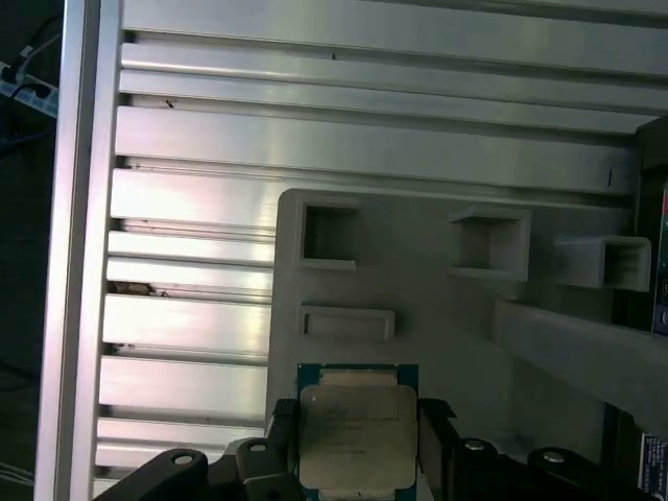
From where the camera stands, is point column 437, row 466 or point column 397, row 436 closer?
point column 437, row 466
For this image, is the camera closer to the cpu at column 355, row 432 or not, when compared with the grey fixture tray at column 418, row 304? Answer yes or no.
yes
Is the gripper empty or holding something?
It is holding something between its jaws.
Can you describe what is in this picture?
A black robot gripper holds a computer processor over a grey plastic fixture on a slotted metal table.
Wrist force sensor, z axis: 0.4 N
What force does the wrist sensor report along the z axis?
0.4 N
